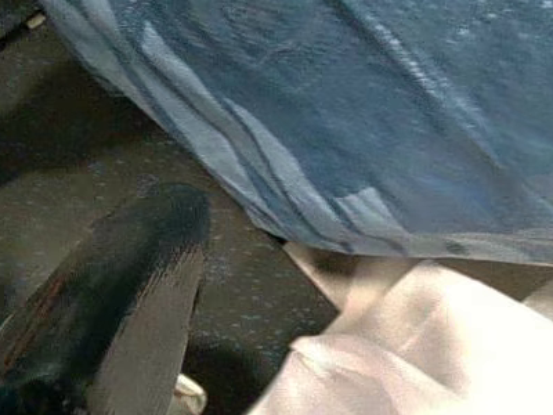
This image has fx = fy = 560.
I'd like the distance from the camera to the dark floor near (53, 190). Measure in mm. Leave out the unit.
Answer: 588
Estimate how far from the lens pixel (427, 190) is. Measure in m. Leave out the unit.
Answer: 0.209
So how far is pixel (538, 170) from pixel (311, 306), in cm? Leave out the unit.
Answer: 50.0
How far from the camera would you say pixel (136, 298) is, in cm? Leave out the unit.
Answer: 6.8
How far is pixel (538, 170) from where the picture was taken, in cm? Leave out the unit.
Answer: 16.0
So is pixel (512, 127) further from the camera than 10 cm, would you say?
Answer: yes
